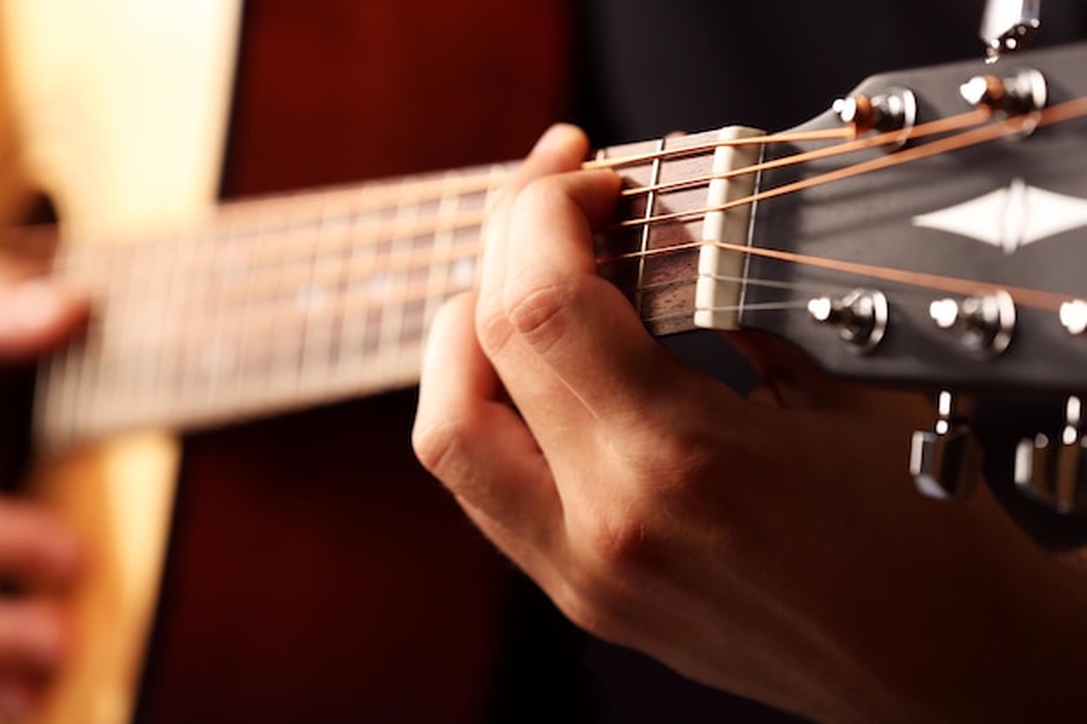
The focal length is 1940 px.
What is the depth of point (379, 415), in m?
0.56
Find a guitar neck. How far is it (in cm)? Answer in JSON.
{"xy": [322, 296], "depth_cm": 53.9}
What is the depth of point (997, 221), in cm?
34.6
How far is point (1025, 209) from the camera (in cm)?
34.3
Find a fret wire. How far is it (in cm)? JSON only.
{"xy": [320, 304], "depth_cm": 53.9}
